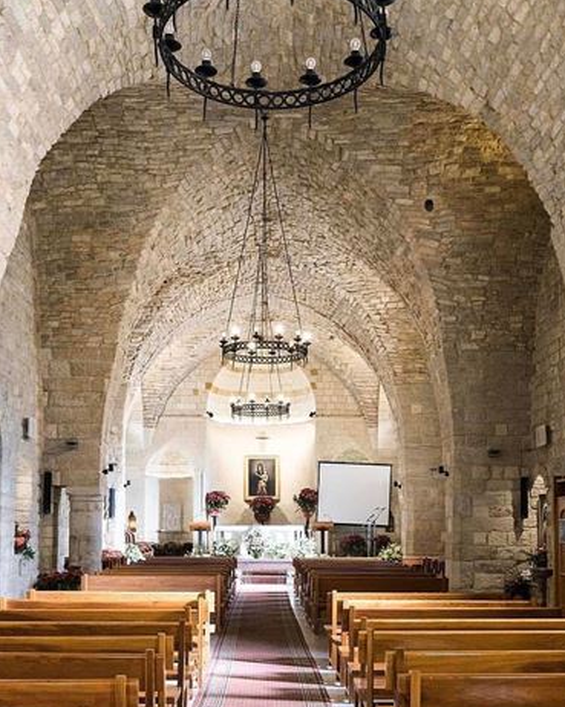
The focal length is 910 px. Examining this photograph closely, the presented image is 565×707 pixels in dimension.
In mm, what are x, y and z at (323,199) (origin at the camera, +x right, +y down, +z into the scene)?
(609, -2271, 13521)

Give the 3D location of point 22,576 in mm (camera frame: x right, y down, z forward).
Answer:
(-3498, 2993, 12066)

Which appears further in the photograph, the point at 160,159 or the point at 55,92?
the point at 160,159

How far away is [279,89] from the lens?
1056 centimetres

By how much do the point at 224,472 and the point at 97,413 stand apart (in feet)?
44.9

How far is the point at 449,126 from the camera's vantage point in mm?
11452

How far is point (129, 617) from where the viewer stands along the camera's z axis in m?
6.60

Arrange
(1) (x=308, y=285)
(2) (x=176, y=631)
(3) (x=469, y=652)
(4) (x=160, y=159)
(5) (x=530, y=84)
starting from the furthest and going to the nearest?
(1) (x=308, y=285) → (4) (x=160, y=159) → (5) (x=530, y=84) → (2) (x=176, y=631) → (3) (x=469, y=652)

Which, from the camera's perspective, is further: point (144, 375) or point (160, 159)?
point (144, 375)

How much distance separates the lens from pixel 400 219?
1186cm

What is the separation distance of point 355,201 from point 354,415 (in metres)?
13.8

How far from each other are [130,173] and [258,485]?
15630 millimetres

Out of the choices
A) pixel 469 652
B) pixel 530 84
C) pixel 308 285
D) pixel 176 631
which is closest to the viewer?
pixel 469 652

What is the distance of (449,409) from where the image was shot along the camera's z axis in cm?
1250

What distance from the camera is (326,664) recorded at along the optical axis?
350 inches

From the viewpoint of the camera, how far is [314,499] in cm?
2527

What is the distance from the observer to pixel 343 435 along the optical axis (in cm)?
2580

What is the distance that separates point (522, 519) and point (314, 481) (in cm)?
1426

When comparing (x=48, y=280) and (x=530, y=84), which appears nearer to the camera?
(x=530, y=84)

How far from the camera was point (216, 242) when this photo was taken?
15.9 m

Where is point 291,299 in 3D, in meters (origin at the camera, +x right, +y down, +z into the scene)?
(0.21, -1.24, 20.90)

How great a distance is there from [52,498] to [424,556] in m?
6.89

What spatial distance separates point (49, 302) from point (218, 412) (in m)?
13.9
